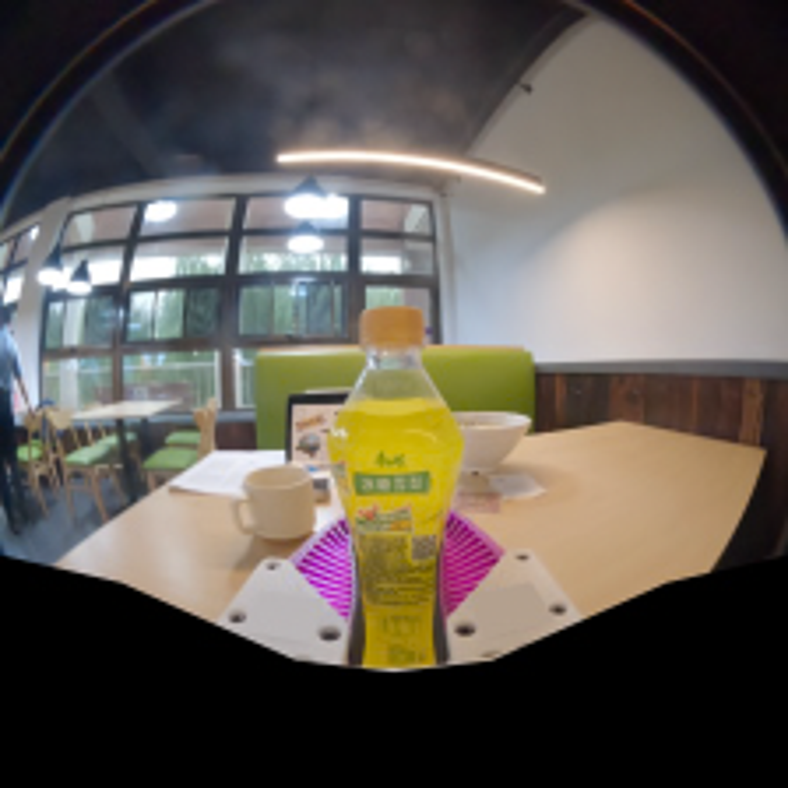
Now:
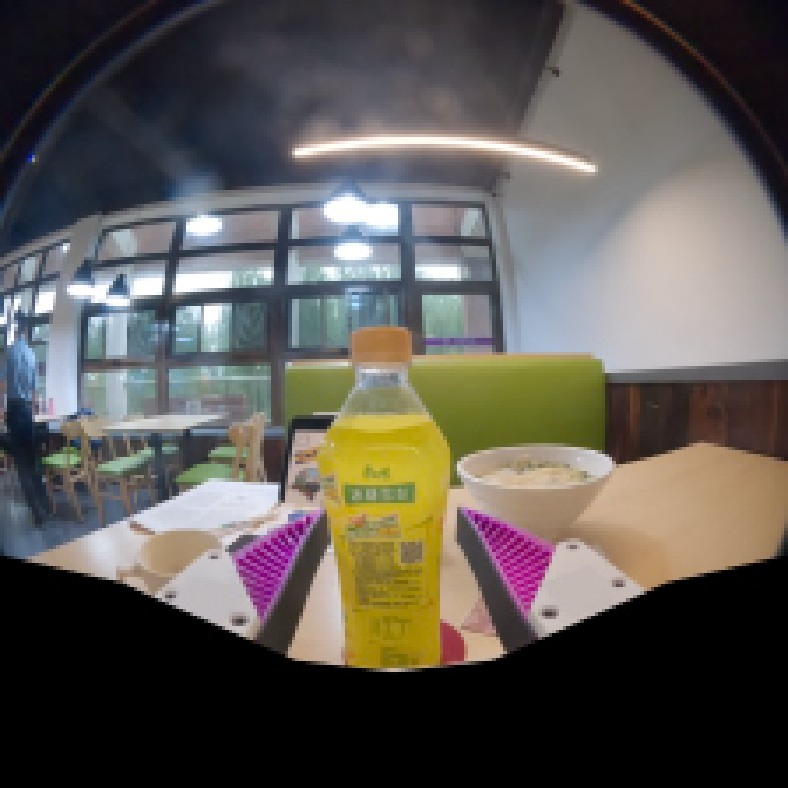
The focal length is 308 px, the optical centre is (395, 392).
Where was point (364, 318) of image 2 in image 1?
[309, 307]
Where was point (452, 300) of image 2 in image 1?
[393, 292]
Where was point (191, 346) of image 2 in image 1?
[144, 333]
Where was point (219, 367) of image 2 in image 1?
[171, 354]
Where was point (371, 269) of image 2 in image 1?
[314, 258]
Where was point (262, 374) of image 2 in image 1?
[206, 361]
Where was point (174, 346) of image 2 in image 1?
[128, 333]
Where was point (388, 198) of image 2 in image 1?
[341, 192]
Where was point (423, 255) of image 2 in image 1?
[369, 247]
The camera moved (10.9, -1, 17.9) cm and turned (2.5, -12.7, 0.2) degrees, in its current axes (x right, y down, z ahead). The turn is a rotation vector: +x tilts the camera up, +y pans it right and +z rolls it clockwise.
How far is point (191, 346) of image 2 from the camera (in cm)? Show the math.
In image 1: (144, 333)
Lens distortion: too large to triangulate
Depth by eye ≈ 262.4 cm
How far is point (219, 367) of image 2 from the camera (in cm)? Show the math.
In image 1: (171, 354)
Lens distortion: too large to triangulate
Depth by eye ≈ 270.1 cm
